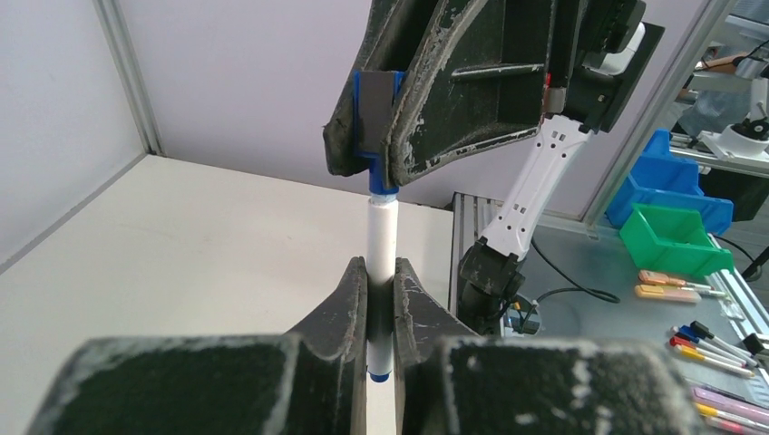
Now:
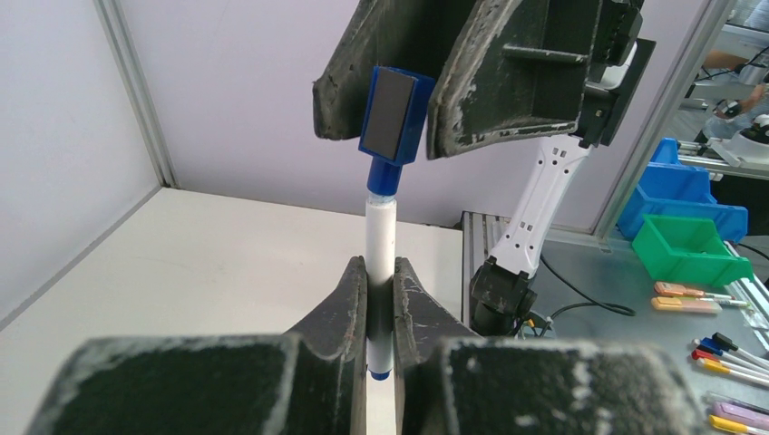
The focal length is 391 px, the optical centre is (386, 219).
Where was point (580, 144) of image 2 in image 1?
[580, 129]
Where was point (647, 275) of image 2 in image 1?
[632, 263]
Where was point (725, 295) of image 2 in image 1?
[705, 286]
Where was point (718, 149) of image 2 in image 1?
[708, 143]
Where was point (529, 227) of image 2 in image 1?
[522, 210]
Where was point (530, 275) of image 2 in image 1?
[519, 258]
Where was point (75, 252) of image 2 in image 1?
[56, 218]
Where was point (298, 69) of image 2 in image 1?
[293, 37]
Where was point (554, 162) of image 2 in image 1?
[552, 146]
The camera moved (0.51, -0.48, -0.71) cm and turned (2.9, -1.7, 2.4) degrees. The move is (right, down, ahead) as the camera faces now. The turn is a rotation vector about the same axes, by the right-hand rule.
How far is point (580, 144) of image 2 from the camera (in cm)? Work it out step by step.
Match in image 1: (580, 129)
Lens distortion: small
Corrected for the turn = (580, 129) rotated by (-2.9, 1.7, -2.4) degrees = (589, 140)
Parallax in x = 589 − 580 = 9 px, too small to triangulate
Depth by eye ≈ 48.4 cm
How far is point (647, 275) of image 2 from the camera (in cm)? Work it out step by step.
Match in image 1: (632, 263)
Lens distortion: small
Corrected for the turn = (632, 263) rotated by (-2.9, 1.7, -2.4) degrees = (652, 273)
Parallax in x = 652 − 647 = 5 px, too small to triangulate
Depth by eye ≈ 76.7 cm
